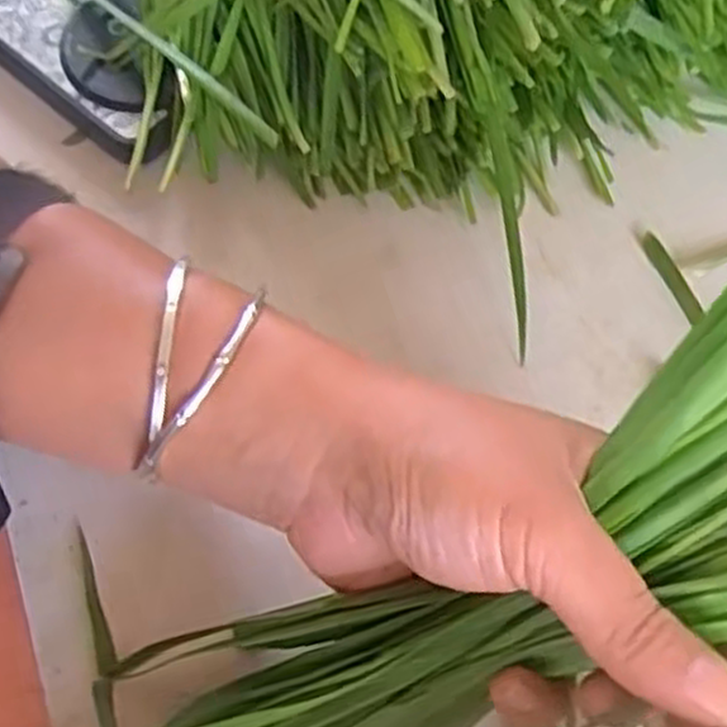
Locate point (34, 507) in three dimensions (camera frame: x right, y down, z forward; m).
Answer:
(-0.106, 0.046, 0.288)

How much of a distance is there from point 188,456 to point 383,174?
0.492ft

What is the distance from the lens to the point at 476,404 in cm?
23.0

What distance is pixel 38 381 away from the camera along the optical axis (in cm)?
23.4

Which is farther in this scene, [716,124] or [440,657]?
[716,124]

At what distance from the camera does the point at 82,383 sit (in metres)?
0.234

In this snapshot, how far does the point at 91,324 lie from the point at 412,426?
0.088 meters

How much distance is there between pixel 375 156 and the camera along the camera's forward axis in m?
0.336

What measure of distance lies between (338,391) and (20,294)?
0.290 ft

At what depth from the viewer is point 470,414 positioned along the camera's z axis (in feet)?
0.745

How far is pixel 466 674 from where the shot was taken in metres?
0.229

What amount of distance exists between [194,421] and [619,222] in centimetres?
19.1

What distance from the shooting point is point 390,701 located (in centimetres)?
22.9

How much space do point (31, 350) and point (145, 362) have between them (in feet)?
0.099

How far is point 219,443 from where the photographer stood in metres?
0.233

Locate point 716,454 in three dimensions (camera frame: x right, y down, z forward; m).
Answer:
(0.078, 0.020, 0.209)

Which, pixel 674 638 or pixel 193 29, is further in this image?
pixel 193 29

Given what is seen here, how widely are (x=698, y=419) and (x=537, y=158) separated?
0.164 meters

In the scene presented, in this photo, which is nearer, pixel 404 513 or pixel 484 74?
pixel 404 513

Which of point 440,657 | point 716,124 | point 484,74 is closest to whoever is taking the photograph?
point 440,657

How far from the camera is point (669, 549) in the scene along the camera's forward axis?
8.42 inches

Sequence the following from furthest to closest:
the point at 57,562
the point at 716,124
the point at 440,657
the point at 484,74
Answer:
1. the point at 716,124
2. the point at 484,74
3. the point at 57,562
4. the point at 440,657

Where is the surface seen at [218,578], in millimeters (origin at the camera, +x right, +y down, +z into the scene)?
(-46, 67, 285)
